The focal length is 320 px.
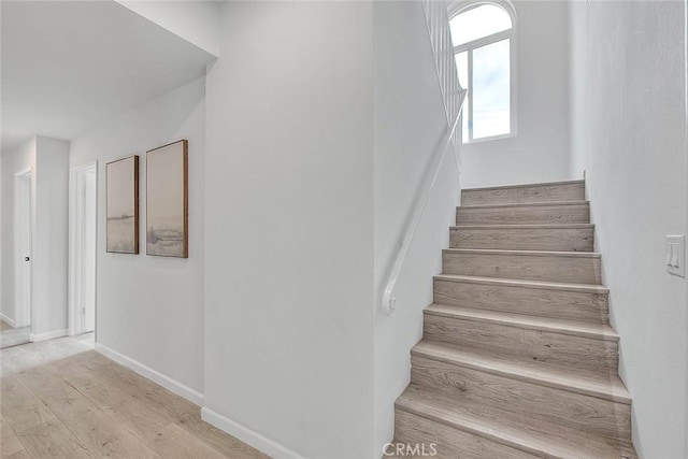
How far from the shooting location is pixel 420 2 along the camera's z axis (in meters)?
2.07

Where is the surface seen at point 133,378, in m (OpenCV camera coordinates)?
(-1.74, 1.24, 2.64)

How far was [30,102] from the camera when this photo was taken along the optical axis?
270cm

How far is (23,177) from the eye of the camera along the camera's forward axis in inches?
160

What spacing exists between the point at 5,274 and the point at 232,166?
4.78 metres

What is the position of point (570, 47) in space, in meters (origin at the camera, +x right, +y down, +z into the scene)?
(2.54, -2.04, 3.58)

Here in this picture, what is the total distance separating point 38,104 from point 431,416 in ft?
12.6

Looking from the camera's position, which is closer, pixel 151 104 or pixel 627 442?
pixel 627 442

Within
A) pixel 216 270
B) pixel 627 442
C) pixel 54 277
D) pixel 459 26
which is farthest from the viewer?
pixel 459 26

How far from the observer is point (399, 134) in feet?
5.57

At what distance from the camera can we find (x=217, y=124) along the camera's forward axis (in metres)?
2.05

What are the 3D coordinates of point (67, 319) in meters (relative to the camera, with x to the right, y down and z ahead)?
(-3.29, 1.07, 3.79)

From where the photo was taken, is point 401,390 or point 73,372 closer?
point 401,390

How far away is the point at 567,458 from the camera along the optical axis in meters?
1.25

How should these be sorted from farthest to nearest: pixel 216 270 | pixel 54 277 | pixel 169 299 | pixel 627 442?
pixel 54 277 > pixel 169 299 > pixel 216 270 > pixel 627 442

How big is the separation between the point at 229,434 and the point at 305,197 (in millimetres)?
1499

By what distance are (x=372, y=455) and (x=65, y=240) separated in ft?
14.0

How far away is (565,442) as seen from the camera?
1.34 meters

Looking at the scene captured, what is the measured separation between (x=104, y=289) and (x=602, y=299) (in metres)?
4.09

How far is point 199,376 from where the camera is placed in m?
2.24

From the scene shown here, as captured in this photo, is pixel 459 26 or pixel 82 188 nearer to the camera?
pixel 82 188

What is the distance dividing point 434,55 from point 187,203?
2.13 metres

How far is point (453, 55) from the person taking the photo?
3.06 m
